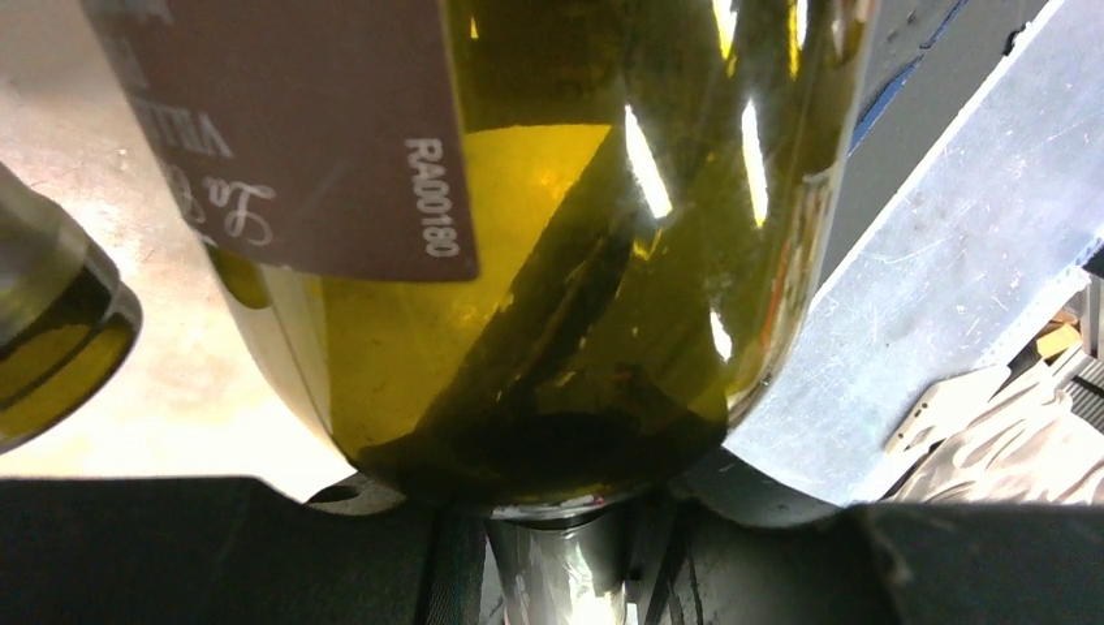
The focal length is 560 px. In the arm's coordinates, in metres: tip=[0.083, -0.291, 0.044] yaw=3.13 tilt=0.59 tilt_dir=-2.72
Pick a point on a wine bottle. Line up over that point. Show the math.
Wine bottle: at (70, 313)
Where the gripper would land: (503, 319)
Offset right in the picture ≈ -0.076 m
Offset up in the picture ≈ 0.070 m
Picture right, in the arm's axes = (cos(yaw), sin(yaw)) = (cos(3.13), sin(3.13)) = (-1.000, 0.012)
Picture up, in the arm's axes = (-sin(yaw), cos(yaw)) = (-0.012, -1.000)
Move = offset right * picture right + offset up * picture up = -0.076 * (-1.000, 0.012) + 0.070 * (-0.012, -1.000) = (0.075, -0.071) m
New position = tip + move = (0.083, -0.291) + (0.075, -0.071) = (0.158, -0.362) m
Length of the move = sqrt(0.075^2 + (-0.071)^2) = 0.103 m
Lined up before the move (within 0.02 m)? 0.103 >= 0.02, so no
